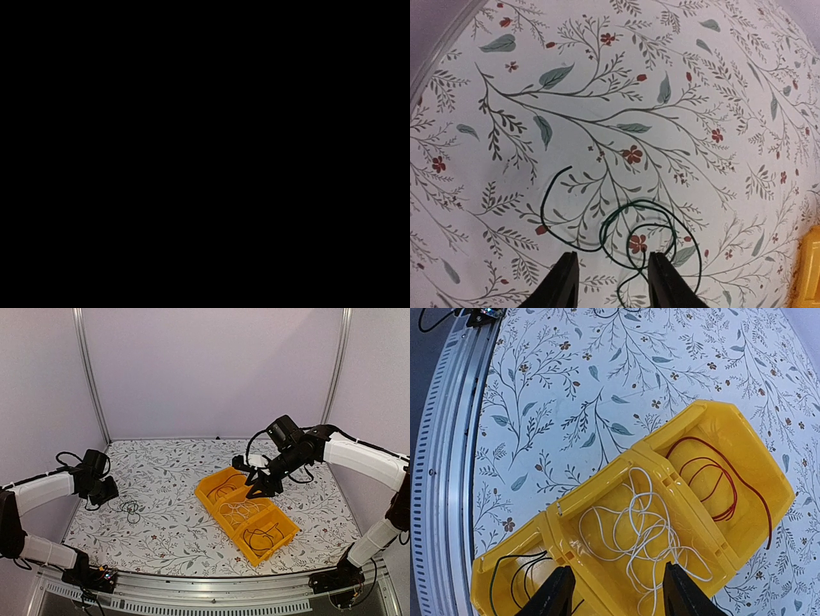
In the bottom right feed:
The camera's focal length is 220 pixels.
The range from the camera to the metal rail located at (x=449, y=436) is 28.5 centimeters.
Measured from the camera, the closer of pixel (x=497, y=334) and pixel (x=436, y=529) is pixel (x=436, y=529).
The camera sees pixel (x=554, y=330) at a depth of 33.9 centimeters.
